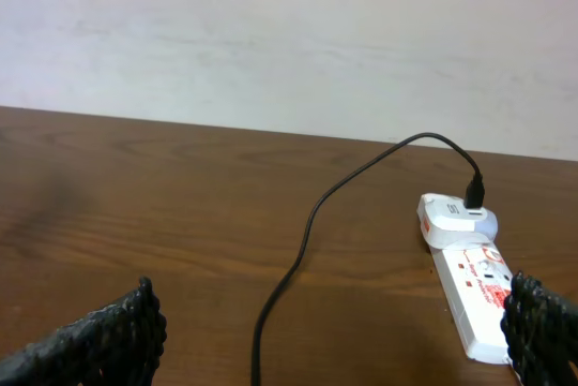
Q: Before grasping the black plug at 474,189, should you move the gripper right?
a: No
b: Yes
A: b
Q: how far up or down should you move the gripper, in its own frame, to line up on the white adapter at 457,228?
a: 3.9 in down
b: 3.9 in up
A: a
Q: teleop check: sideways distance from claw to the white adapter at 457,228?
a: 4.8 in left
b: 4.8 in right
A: b
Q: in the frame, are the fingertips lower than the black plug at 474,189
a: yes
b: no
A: a
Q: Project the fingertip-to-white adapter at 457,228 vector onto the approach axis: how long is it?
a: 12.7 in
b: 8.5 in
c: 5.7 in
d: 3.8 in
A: b
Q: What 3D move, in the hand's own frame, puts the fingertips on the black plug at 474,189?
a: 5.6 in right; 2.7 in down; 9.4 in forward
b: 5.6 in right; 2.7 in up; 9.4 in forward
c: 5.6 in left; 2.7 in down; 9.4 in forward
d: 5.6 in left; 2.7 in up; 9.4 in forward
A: a
